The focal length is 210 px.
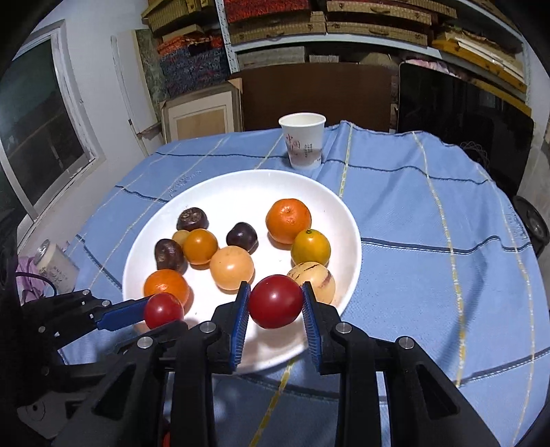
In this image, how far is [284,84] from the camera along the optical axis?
3.067 feet

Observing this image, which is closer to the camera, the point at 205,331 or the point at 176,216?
the point at 205,331

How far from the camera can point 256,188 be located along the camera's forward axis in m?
0.281

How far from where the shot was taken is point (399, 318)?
0.158 meters

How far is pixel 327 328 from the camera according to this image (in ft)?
0.263

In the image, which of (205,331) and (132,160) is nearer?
(205,331)

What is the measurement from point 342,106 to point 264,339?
113.7 cm

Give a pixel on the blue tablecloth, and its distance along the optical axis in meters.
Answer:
[430, 224], 0.223 meters

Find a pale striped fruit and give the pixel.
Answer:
[315,279]

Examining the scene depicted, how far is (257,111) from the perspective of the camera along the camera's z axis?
107.1 centimetres

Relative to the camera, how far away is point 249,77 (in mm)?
950

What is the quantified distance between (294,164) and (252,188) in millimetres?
100

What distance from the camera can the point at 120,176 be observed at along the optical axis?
3.571 feet

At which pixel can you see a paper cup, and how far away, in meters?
[303, 139], 0.292 meters

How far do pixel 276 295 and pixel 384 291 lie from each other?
0.427ft

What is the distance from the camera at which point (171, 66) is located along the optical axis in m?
1.012

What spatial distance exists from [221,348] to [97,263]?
1.109 ft

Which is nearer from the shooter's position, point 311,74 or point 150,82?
point 311,74

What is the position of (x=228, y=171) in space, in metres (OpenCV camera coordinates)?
(-0.089, -0.116, 0.374)

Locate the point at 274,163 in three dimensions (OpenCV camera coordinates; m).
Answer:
(-0.002, -0.127, 0.366)
